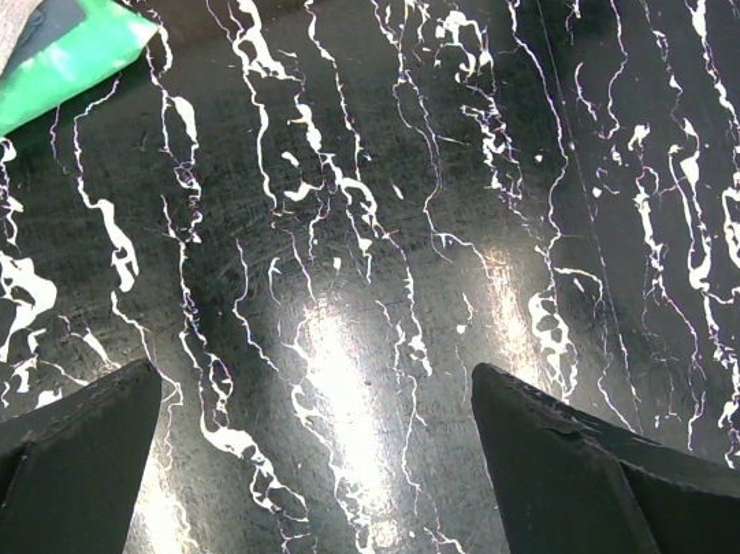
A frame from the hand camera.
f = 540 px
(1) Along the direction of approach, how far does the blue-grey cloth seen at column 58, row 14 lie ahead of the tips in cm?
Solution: Estimated 19.6 centimeters.
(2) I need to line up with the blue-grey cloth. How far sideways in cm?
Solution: Should be 13.2 centimeters to the left.
